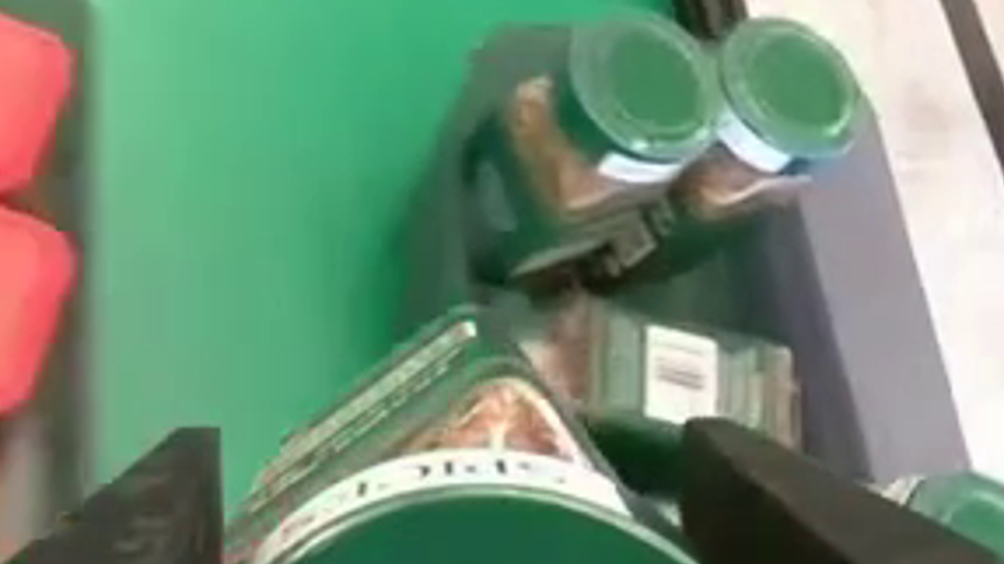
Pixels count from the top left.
Where should a highlight box go to cover the ribbed green lid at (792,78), left or right?
Answer: right
To slide the ribbed green lid toward the centre of the photo, which side of it should I push, right or left?
Answer: right
